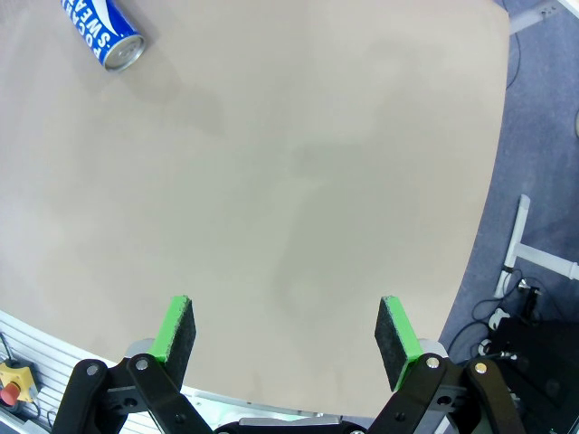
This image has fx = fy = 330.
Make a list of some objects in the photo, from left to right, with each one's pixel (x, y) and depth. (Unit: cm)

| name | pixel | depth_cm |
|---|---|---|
| blue drink can | [115, 42] | 25.2 |
| white metal stand | [516, 250] | 123.5 |

